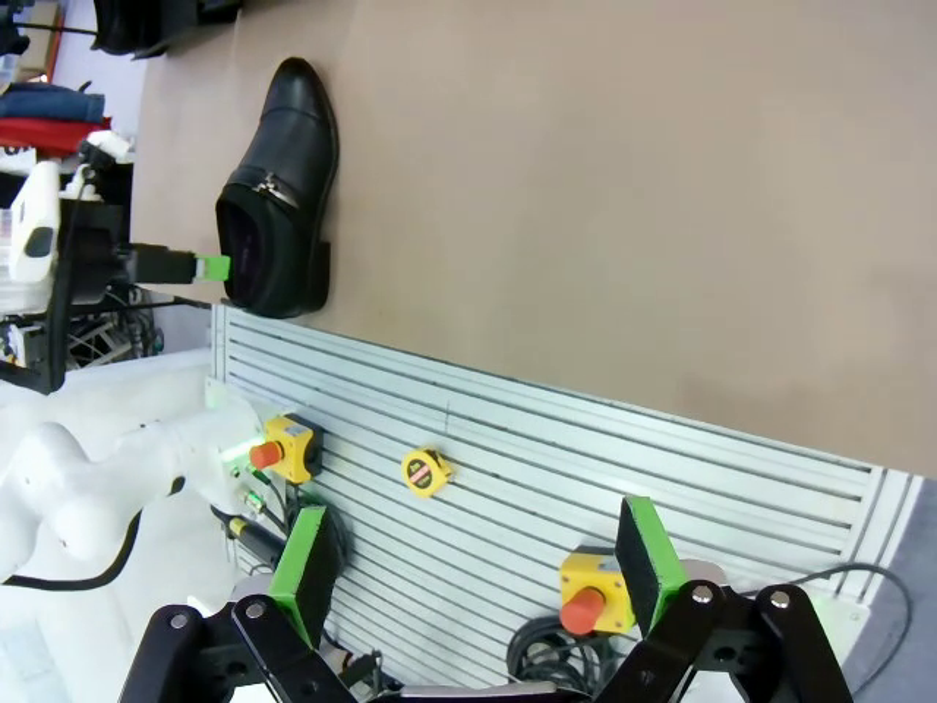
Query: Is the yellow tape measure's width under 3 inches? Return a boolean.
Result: True
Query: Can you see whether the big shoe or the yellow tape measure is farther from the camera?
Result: yellow tape measure
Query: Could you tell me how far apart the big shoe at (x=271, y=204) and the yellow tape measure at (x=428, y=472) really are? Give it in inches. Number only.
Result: 14.5
